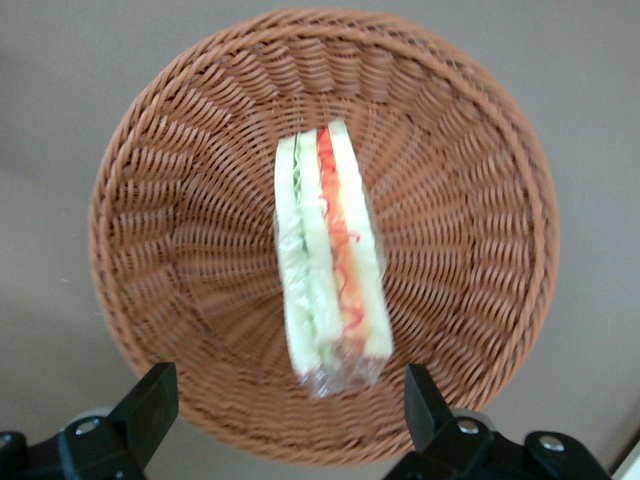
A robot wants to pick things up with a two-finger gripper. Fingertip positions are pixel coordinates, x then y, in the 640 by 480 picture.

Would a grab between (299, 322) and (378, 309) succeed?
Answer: No

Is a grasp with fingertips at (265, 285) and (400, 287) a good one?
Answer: Yes

